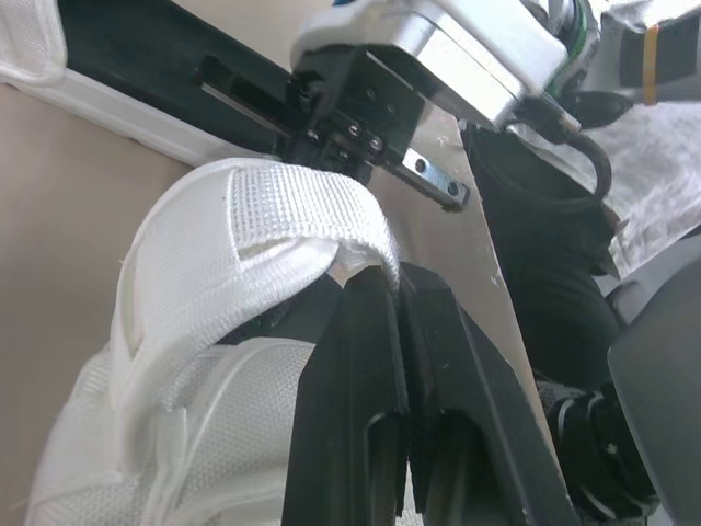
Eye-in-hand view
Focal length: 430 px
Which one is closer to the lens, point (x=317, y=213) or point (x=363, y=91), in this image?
Point (x=317, y=213)

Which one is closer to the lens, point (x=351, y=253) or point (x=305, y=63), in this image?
Point (x=351, y=253)

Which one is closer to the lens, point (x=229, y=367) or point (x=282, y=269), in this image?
Point (x=282, y=269)

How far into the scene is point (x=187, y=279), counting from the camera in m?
0.075 m

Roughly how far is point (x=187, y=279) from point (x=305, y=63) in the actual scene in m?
0.120 m

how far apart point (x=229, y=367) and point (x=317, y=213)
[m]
0.044 m

